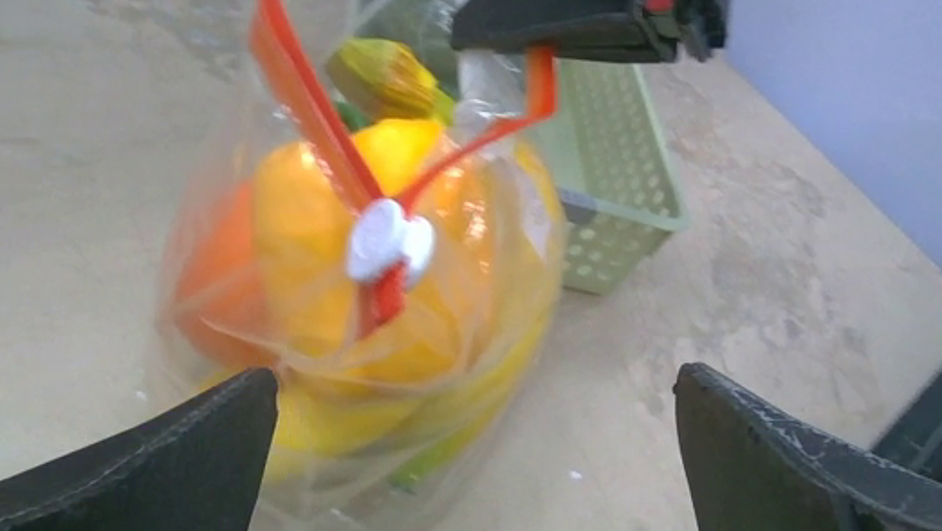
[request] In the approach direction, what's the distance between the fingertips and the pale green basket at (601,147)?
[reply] Roughly 12.8 in.
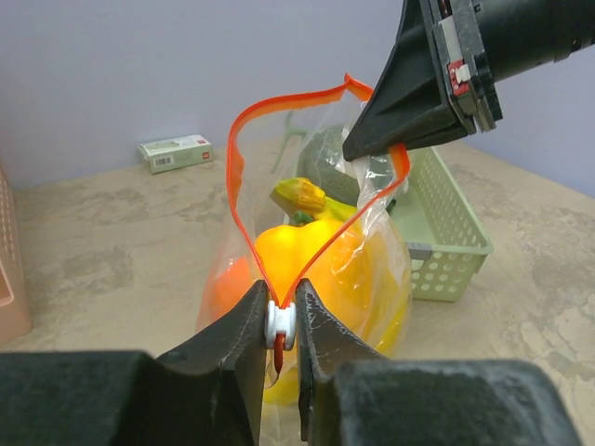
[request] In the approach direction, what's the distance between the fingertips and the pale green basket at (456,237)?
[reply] Roughly 7.7 in.
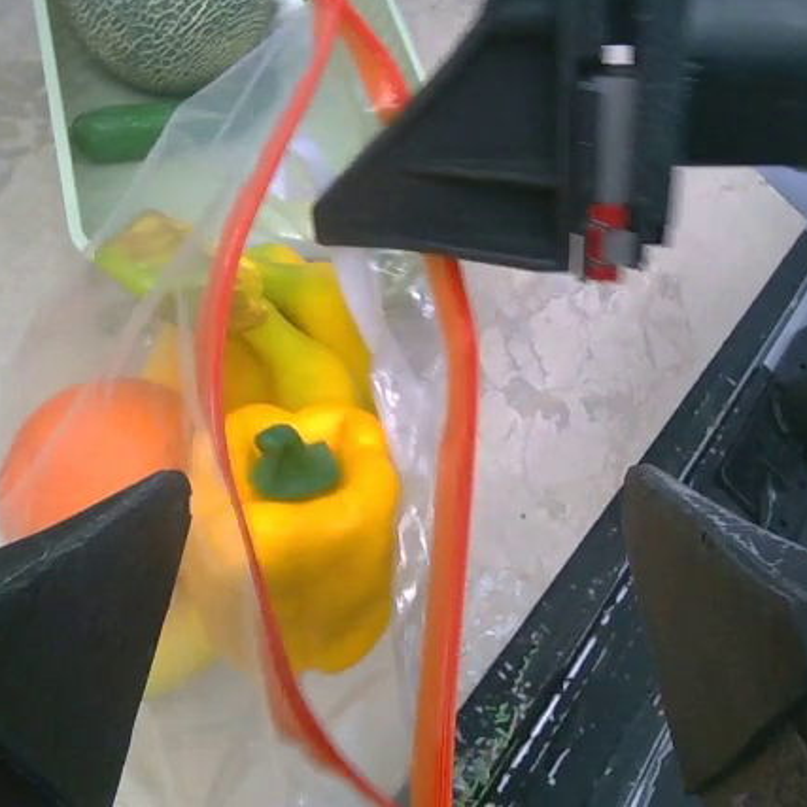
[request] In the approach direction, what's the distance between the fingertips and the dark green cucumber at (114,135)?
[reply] Roughly 11.7 in.
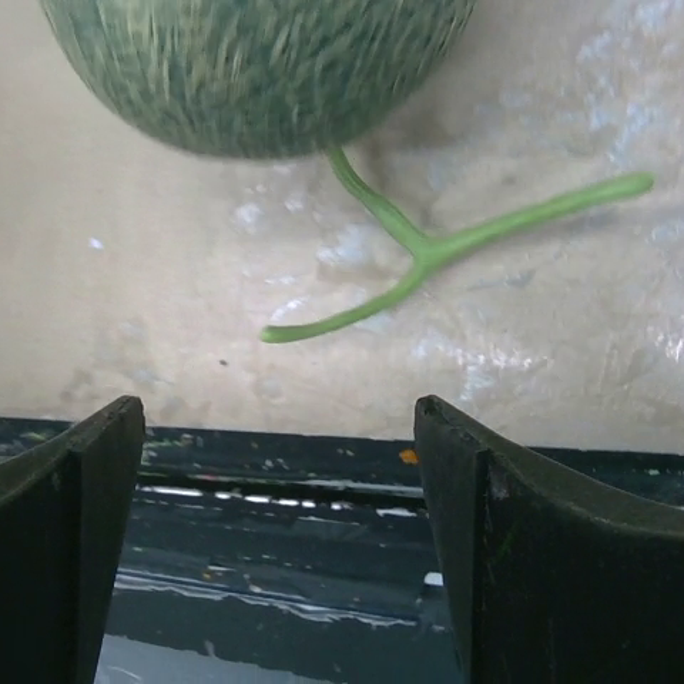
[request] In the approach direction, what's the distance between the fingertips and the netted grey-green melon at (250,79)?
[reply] Roughly 1.7 in.
